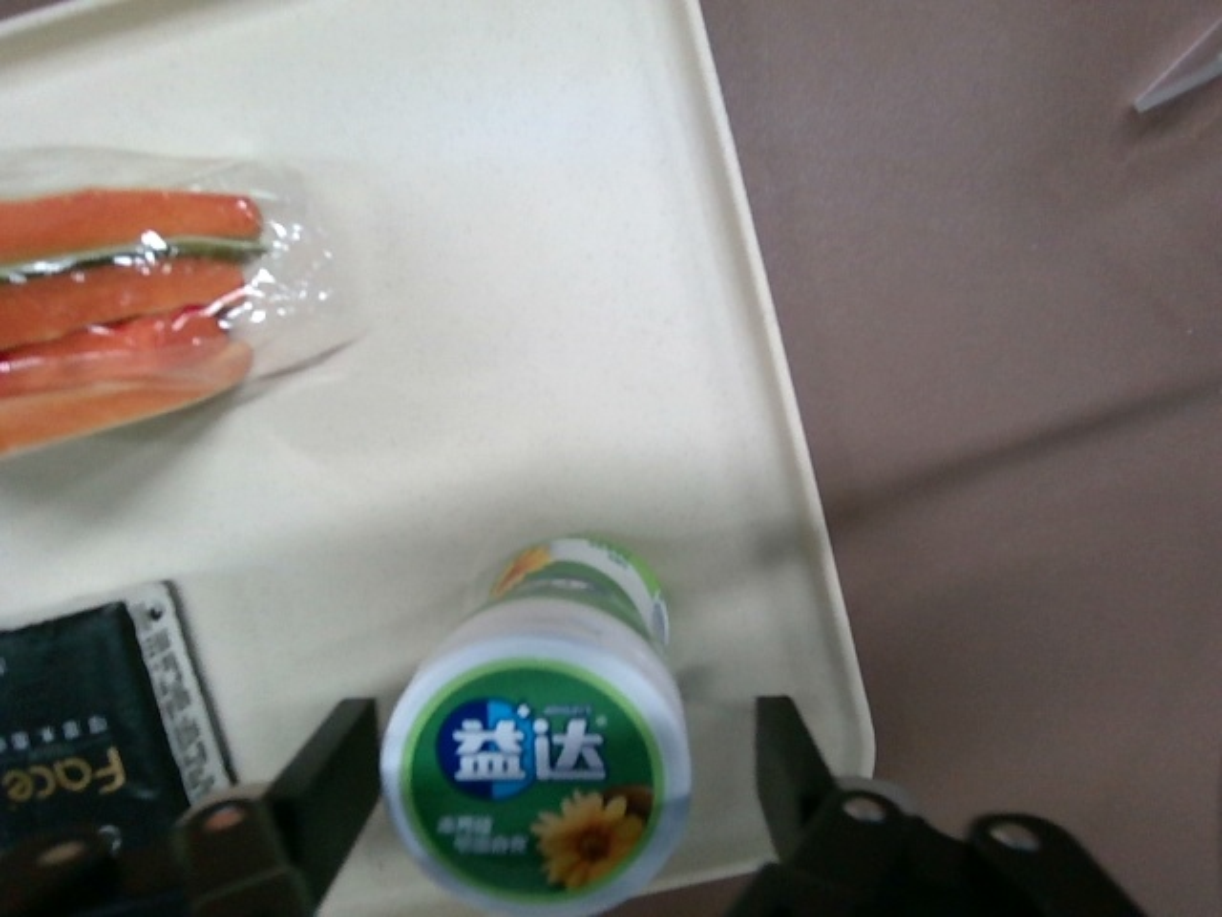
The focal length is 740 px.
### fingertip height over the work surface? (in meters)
Around 0.056 m

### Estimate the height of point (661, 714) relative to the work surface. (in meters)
Around 0.085 m

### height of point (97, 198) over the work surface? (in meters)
Around 0.047 m

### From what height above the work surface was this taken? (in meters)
Around 0.203 m

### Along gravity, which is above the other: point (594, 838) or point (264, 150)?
Point (594, 838)

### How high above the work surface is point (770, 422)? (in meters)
Around 0.000 m

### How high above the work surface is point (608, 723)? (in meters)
Around 0.086 m

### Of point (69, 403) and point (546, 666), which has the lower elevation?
Point (69, 403)

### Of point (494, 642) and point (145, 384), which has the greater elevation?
Point (494, 642)

